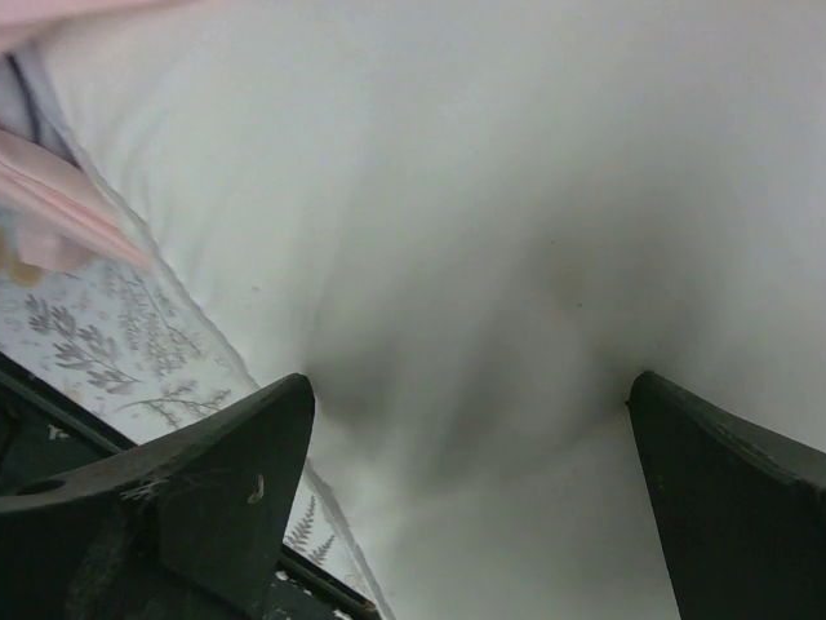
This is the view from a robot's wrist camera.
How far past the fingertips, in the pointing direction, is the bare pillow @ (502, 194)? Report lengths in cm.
4.4 cm.
